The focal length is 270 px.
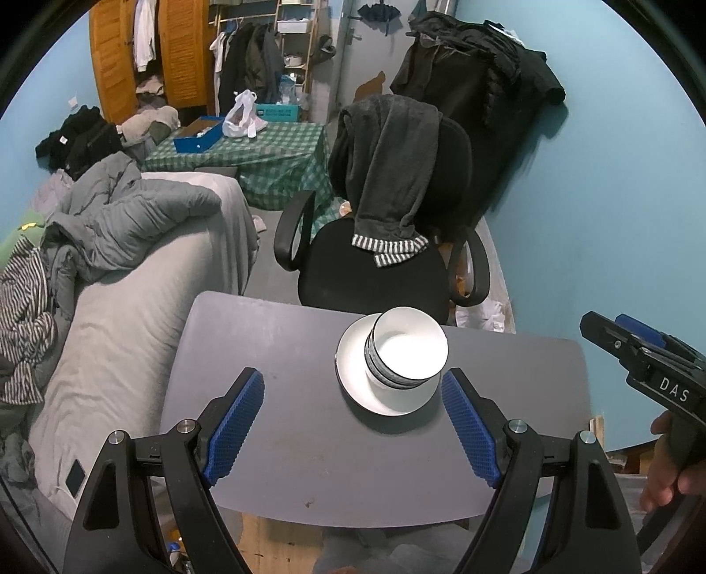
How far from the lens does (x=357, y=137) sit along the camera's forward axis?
0.670 meters

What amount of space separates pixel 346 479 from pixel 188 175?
4.089ft

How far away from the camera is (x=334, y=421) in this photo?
391 mm

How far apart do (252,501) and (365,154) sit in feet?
2.820

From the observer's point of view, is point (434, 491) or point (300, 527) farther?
point (434, 491)

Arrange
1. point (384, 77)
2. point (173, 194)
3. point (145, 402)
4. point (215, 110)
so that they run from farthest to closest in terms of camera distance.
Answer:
point (384, 77) → point (215, 110) → point (173, 194) → point (145, 402)

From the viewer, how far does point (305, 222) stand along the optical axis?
82.2 cm

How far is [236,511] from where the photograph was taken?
29.7 centimetres

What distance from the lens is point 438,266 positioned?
0.857 meters

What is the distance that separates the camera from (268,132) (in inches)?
53.38

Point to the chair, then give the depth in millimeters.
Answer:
(375, 273), 809 millimeters

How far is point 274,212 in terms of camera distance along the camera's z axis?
4.913ft

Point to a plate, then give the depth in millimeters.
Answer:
(353, 353), 401 millimeters

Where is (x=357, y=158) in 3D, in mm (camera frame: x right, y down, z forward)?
(16, -407, 721)

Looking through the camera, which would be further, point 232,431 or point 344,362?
point 344,362

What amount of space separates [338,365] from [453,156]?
679 millimetres

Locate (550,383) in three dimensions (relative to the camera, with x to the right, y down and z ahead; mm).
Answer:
(445, 193, 465)

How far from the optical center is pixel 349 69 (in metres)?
1.900

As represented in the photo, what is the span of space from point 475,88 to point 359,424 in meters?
1.013

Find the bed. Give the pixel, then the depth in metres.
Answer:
(132,309), 0.638 metres
